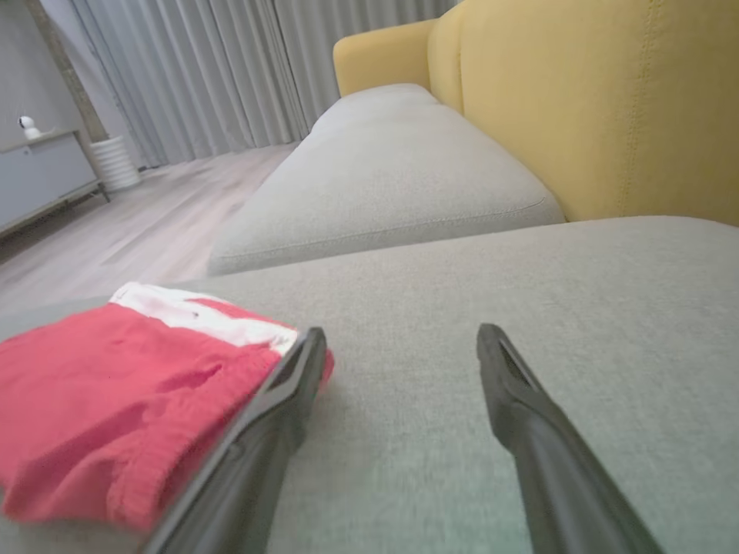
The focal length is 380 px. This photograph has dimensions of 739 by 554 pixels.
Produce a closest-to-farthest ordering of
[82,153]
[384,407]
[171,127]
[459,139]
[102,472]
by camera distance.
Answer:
[102,472] → [384,407] → [459,139] → [82,153] → [171,127]

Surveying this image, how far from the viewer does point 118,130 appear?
3.445 metres

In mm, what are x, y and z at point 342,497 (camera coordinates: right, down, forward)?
(-12, 97, 159)

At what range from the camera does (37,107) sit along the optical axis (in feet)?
8.815

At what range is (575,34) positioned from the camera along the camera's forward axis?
1.661 feet

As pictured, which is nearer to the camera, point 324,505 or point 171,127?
point 324,505

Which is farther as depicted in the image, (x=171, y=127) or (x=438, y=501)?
(x=171, y=127)

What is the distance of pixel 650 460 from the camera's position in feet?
0.479

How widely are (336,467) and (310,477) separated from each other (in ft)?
0.040

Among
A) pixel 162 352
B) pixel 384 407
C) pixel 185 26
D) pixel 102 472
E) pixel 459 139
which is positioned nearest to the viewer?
pixel 102 472

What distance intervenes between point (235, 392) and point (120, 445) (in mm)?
45

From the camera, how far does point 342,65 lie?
2.569 m

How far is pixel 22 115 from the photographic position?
8.464 feet

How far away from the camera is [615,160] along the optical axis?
472 millimetres

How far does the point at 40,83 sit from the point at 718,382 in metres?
3.786

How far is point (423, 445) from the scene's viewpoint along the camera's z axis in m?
0.173

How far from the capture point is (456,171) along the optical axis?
62.2cm

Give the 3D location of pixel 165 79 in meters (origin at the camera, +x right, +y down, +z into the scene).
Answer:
(-1.740, -1.688, 3.455)

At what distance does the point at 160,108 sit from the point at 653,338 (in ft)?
13.797

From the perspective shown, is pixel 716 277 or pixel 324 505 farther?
pixel 716 277

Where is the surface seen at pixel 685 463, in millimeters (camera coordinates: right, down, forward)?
(133, 79, 142)

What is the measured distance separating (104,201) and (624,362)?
3413 mm

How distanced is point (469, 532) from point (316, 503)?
0.217ft
